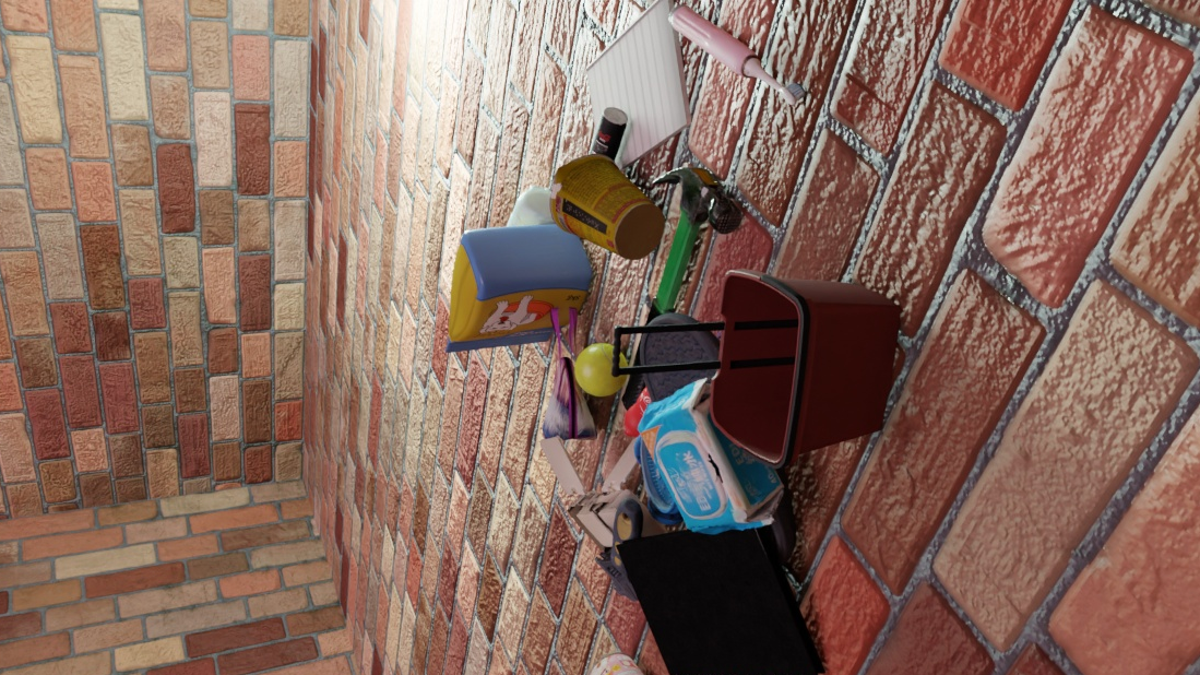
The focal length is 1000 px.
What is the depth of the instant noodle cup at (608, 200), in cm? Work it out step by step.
Edges: (559, 167), (648, 255)
Real size parallel to the image plane ~ 14.1 cm
Apparent size = sqrt((648 - 559)**2 + (255 - 167)**2) = 125 px
Depth = focal length * real size / apparent size = 1000 * 14.1 / 125 = 112.8 cm
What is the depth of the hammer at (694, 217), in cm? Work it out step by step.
Edges: (699, 166), (674, 379)
Real size parallel to the image plane ~ 23.6 cm
Apparent size = sqrt((699 - 674)**2 + (379 - 166)**2) = 214 px
Depth = focal length * real size / apparent size = 1000 * 23.6 / 214 = 110.3 cm
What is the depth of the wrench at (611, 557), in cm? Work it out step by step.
Edges: (628, 496), (622, 595)
Real size parallel to the image plane ~ 11.6 cm
Apparent size = sqrt((628 - 622)**2 + (595 - 496)**2) = 99 px
Depth = focal length * real size / apparent size = 1000 * 11.6 / 99 = 117.2 cm
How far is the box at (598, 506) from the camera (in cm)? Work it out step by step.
Edges: (558, 437), (602, 547)
Real size parallel to the image plane ~ 14.3 cm
Apparent size = sqrt((602 - 558)**2 + (547 - 437)**2) = 118 px
Depth = focal length * real size / apparent size = 1000 * 14.3 / 118 = 121.2 cm
